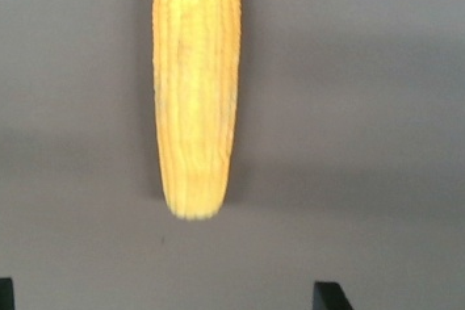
Relative to my fingertips, how far to the side is the corn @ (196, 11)?
Right by 0.9 centimeters
Let me know the depth of the corn.
[A] 119.3 centimeters
[B] 13.3 centimeters
[C] 57.4 centimeters
[D] 27.6 centimeters
[D] 27.6 centimeters
wrist camera vertical offset from the tool axis to the corn
[A] down by 9.9 centimeters
[B] up by 9.9 centimeters
[B] up by 9.9 centimeters
